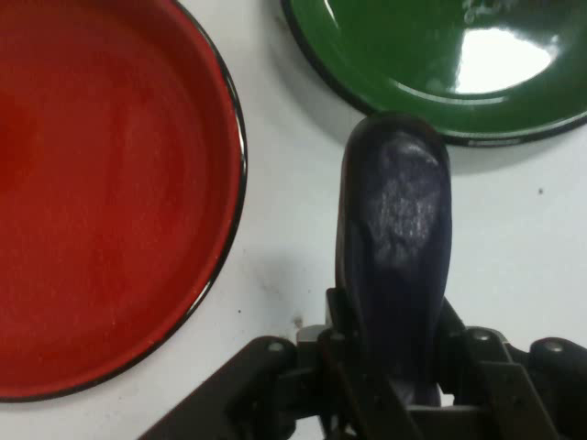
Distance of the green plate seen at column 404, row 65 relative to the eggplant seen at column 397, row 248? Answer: 0.191 metres
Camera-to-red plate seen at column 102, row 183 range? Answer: 0.320 metres
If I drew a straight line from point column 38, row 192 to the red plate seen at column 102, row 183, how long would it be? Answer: 0.037 metres
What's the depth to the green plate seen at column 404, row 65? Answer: 0.315 metres
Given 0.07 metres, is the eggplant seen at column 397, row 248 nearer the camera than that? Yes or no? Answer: No
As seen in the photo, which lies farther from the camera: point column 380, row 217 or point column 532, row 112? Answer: Point column 532, row 112
